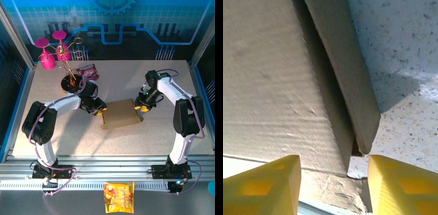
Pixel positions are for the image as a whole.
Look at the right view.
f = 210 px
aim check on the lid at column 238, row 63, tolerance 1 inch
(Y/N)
N
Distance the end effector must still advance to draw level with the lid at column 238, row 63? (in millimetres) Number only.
51
